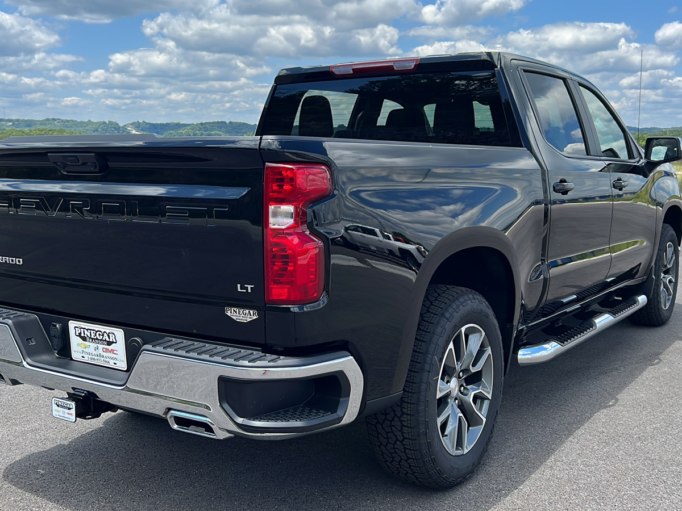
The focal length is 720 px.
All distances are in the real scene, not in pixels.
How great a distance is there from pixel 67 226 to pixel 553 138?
9.15ft

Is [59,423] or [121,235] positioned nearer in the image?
[121,235]

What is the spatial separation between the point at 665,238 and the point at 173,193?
16.0ft

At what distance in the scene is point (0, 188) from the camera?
10.3 feet

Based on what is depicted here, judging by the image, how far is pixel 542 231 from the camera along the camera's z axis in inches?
151

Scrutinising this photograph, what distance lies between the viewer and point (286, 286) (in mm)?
2434

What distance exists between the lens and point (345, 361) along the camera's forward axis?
101 inches

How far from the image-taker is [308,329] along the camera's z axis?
2461 mm

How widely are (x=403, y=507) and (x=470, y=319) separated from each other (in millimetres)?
860

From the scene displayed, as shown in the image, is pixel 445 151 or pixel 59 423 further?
pixel 59 423

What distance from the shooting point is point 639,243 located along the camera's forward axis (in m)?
5.34

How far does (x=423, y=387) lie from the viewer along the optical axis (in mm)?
2912

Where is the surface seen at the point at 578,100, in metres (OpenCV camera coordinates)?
(1.59, -1.04, 4.78)

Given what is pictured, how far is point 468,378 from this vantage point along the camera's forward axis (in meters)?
3.38

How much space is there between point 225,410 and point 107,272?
2.63 feet

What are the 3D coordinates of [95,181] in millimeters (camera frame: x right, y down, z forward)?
(-961, -290, 2806)

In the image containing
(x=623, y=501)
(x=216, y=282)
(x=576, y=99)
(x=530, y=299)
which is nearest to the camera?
(x=216, y=282)

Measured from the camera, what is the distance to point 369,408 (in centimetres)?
272

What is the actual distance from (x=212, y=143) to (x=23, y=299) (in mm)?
1299

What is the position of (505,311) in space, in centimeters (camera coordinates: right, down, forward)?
(86, 29, 373)

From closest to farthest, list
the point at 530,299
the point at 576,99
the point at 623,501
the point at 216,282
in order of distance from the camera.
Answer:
the point at 216,282 < the point at 623,501 < the point at 530,299 < the point at 576,99

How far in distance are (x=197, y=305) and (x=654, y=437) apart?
8.46 ft

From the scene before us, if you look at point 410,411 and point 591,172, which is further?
point 591,172
